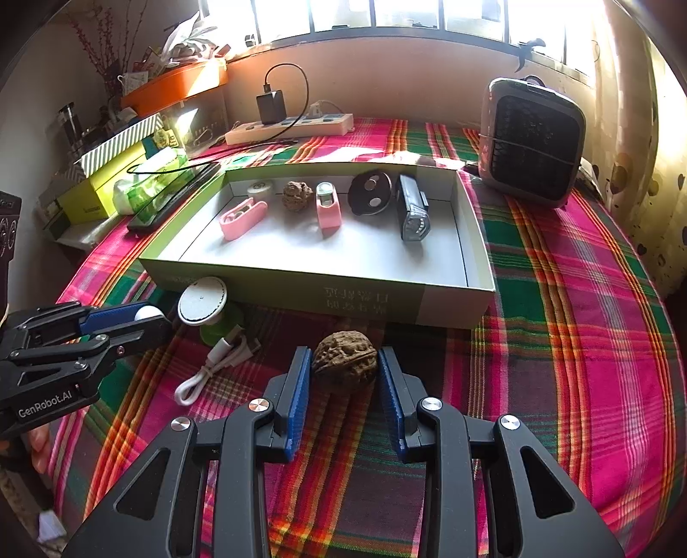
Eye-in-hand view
Input: Would sliding the pink clip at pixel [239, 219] a little rightward in the image bring it nearer to the rough wrinkled walnut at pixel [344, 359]?
(a) no (b) yes
Output: (b) yes
Input: For an observer way out past the rough wrinkled walnut and the pink clip, facing the camera, which would be the foreground object, the rough wrinkled walnut or the pink clip?
(a) the pink clip (b) the rough wrinkled walnut
Output: (a) the pink clip
Input: From the camera's spot, on which side of the rough wrinkled walnut should I tell someone to look for the pink clip, left or right?
(a) left (b) right
Output: (a) left
Input: Is the sign of range_to(the rough wrinkled walnut) minus range_to(the pink clip) positive or negative?
(a) positive (b) negative
Output: (b) negative
